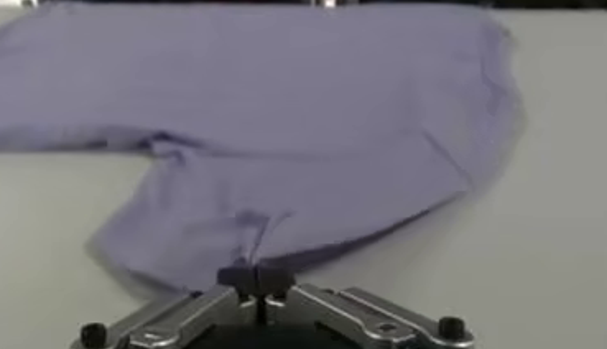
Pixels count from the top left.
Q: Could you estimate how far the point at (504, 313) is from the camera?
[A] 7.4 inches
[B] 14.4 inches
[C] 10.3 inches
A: [C] 10.3 inches
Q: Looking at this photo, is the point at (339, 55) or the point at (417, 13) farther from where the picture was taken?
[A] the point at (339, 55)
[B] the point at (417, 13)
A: [B] the point at (417, 13)
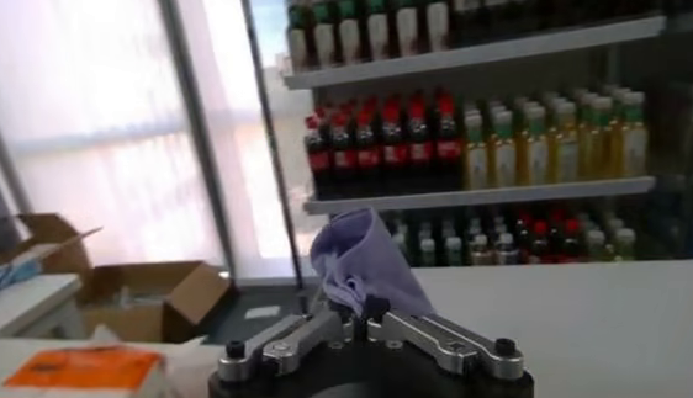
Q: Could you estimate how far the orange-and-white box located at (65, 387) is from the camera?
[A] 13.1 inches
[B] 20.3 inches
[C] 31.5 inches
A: [A] 13.1 inches
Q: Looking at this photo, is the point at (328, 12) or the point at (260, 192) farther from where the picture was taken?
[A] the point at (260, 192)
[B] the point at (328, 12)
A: [A] the point at (260, 192)
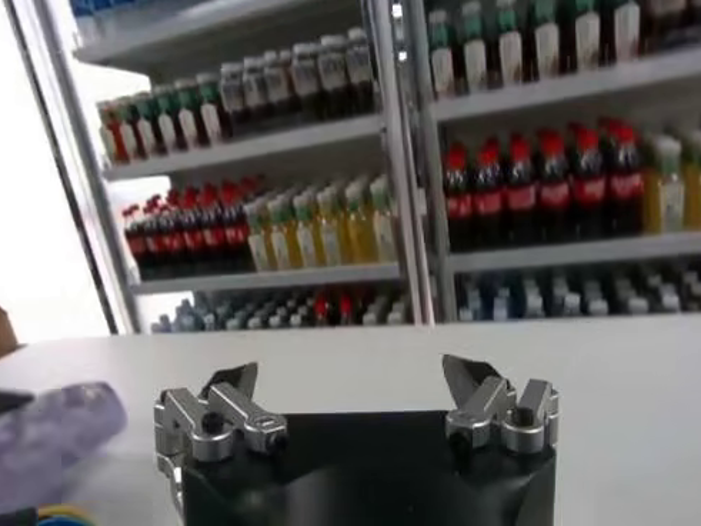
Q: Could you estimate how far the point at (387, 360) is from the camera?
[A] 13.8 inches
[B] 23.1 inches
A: [B] 23.1 inches
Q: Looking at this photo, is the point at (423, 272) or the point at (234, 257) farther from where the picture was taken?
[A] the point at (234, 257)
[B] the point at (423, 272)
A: [A] the point at (234, 257)
